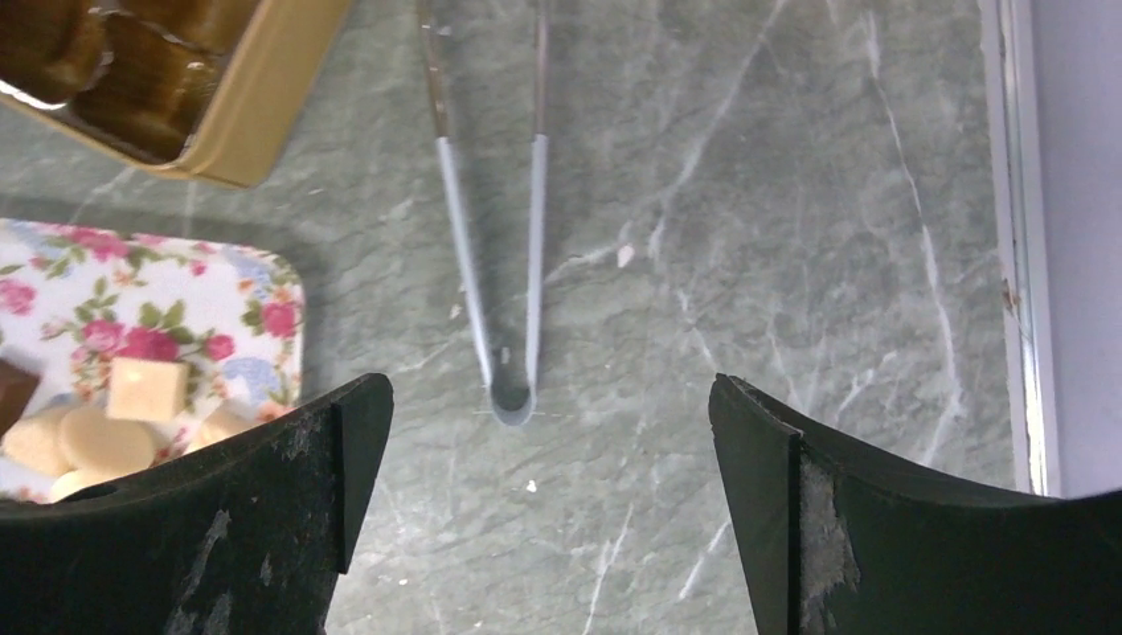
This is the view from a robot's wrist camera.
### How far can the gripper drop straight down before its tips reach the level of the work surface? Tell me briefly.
I'd estimate 0.131 metres.

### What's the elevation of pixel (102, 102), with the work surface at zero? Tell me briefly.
Its height is 0.045 metres.

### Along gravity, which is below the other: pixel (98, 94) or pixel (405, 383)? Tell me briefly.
Pixel (405, 383) is lower.

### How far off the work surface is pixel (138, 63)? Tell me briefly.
Its height is 0.034 metres.

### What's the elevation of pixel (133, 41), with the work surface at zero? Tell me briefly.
Its height is 0.040 metres.

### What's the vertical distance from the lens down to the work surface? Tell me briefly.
It's 0.278 metres up.

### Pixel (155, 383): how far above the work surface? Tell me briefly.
Its height is 0.021 metres.

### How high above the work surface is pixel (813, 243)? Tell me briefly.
Its height is 0.000 metres.

